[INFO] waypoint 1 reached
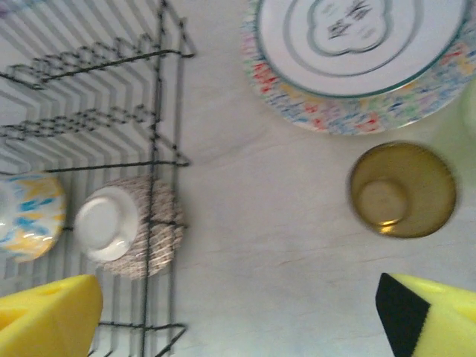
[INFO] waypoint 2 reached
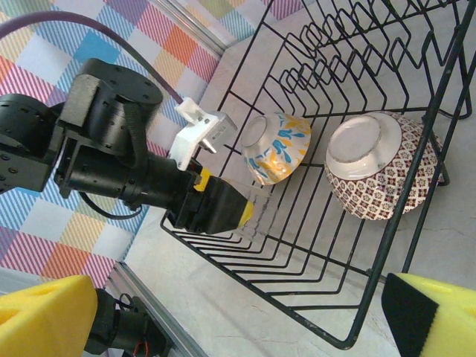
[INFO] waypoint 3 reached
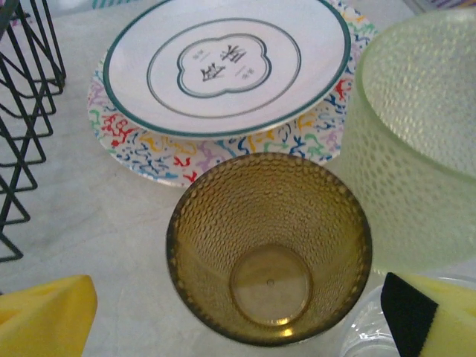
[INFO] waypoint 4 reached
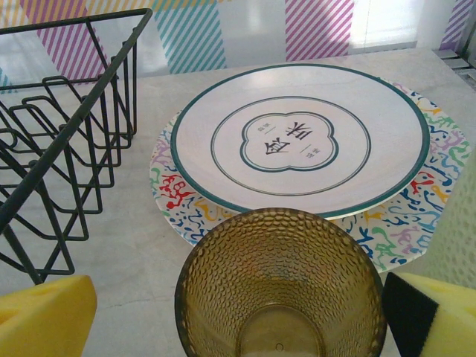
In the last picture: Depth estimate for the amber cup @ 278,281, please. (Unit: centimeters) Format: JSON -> {"value_cm": 14.8}
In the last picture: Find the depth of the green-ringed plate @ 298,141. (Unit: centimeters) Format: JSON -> {"value_cm": 24.8}
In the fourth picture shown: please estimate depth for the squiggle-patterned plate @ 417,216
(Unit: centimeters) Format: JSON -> {"value_cm": 18.3}
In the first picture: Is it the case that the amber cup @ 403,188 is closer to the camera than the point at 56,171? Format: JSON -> {"value": true}
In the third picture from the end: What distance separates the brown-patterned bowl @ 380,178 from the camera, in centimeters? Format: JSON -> {"value_cm": 25.9}
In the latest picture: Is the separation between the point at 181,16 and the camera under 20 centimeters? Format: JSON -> {"value": false}
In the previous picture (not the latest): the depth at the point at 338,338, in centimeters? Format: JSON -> {"value_cm": 15.2}
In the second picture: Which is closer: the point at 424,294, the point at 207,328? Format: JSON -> {"value": "point at 424,294"}
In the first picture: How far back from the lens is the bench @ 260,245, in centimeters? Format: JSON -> {"value_cm": 31.5}
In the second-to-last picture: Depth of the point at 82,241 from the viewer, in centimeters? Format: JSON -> {"value_cm": 20.1}
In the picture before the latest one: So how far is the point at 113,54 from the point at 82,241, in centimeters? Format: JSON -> {"value_cm": 15.9}
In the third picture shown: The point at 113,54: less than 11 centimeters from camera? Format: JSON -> {"value": false}
